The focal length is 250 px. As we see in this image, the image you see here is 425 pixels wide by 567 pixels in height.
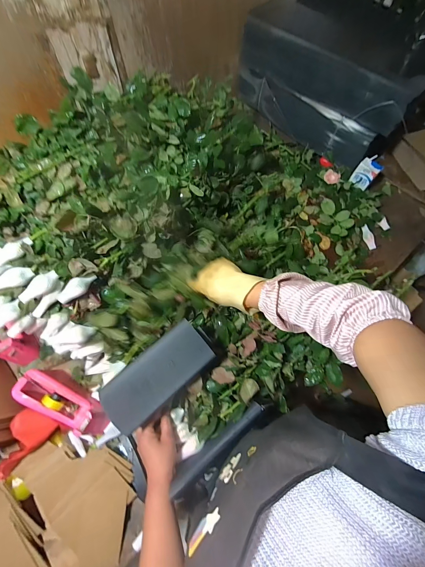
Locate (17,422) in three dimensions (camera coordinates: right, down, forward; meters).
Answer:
(-0.412, 0.294, 0.536)

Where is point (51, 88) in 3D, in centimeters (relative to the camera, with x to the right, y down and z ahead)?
(-39.7, -48.2, 62.7)

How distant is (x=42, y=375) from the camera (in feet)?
1.888

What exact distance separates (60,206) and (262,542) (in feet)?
2.125

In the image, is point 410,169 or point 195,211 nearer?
point 195,211

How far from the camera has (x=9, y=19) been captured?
1.710ft

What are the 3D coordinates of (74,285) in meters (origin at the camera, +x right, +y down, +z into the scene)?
(-0.279, 0.004, 0.515)

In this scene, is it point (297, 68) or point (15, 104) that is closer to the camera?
point (15, 104)

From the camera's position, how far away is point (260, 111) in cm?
104.5

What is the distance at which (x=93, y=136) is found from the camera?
0.575 m

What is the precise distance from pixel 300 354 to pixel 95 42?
2.990ft

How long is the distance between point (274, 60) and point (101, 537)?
1.400 m

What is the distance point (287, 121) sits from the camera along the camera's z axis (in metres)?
0.968

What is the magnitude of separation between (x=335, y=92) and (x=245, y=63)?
1.239 ft

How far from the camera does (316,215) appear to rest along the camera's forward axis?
856 millimetres

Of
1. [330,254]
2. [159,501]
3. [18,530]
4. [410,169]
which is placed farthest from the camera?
[410,169]

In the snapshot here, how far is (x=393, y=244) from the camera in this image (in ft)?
2.711

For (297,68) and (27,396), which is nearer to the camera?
(27,396)

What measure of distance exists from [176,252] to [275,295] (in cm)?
29.2

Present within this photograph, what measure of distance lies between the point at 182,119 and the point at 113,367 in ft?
2.067

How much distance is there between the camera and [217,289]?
0.541 metres

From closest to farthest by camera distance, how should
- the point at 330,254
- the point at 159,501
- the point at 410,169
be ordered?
the point at 159,501 < the point at 330,254 < the point at 410,169

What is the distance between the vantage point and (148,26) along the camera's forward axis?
689mm
